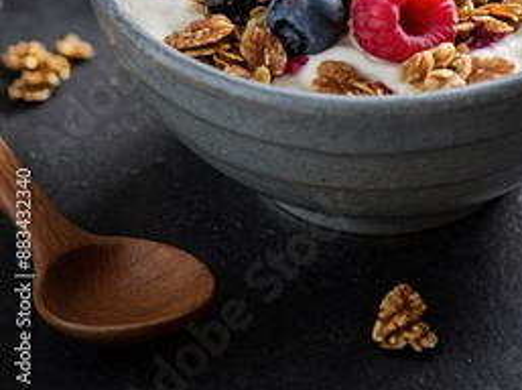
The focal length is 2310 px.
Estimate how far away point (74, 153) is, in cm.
61.2
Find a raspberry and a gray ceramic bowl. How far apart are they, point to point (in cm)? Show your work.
Raspberry: at (403, 13), depth ≈ 55.8 cm
Gray ceramic bowl: at (382, 133), depth ≈ 52.7 cm
Difference across the image ≈ 2.6 cm
Depth difference = 55.8 - 52.7 = 3.1 cm
Distance = sqrt(difference across the image^2 + depth difference^2) = sqrt(2.6^2 + 3.1^2) = 4.0 cm
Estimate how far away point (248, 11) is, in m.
0.571
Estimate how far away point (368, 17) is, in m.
0.551
